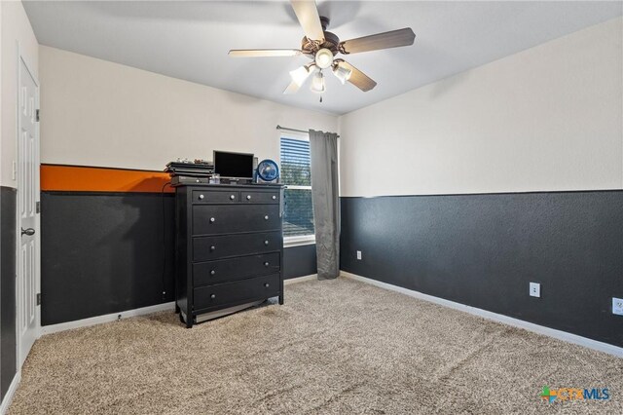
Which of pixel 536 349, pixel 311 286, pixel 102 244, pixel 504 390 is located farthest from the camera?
pixel 311 286

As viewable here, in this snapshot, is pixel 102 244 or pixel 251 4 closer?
pixel 251 4

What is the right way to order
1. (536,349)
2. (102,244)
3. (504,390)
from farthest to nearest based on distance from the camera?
1. (102,244)
2. (536,349)
3. (504,390)

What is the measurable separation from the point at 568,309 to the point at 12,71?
4.10m

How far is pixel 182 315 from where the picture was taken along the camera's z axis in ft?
8.68

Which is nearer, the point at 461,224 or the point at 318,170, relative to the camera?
the point at 461,224

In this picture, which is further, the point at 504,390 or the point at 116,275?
the point at 116,275

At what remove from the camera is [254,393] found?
164 cm

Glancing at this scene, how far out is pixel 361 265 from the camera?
3992mm

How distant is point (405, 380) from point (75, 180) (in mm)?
2989

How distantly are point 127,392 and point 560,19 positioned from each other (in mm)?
3699

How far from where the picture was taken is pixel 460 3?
1.90 metres

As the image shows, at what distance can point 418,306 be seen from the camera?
302 centimetres

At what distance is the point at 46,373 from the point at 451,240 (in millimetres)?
3394

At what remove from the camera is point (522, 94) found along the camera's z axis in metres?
2.49

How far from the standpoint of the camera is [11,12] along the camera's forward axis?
5.58ft

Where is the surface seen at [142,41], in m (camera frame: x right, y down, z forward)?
(-1.36, -1.33, 2.34)

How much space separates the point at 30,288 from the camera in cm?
216

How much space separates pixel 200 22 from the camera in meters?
2.10

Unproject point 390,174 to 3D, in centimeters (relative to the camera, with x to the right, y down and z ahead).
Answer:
(99, -41, 364)

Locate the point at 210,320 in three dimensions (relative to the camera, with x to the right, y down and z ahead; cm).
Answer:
(-91, 102, 263)

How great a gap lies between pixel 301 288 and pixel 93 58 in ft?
10.3

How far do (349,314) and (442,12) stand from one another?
8.37ft
